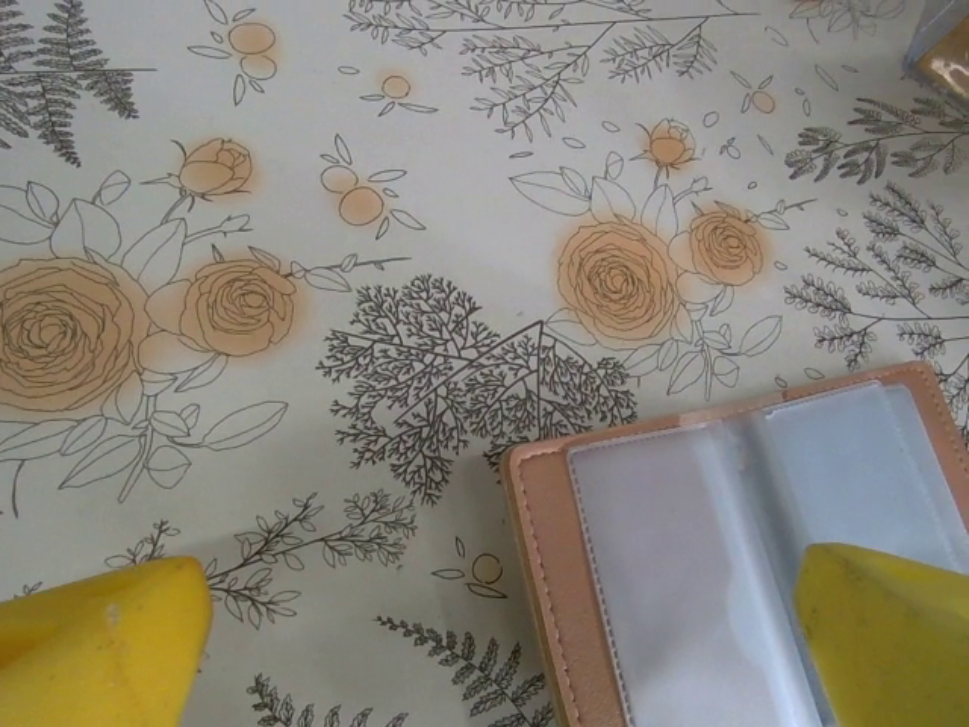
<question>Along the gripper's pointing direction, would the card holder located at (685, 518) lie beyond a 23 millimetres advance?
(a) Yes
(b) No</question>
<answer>a</answer>
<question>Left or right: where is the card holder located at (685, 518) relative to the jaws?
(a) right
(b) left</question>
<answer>a</answer>
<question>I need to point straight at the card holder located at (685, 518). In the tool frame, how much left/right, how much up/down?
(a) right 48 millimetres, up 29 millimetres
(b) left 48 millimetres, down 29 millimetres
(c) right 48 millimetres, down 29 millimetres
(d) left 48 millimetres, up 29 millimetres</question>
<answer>c</answer>
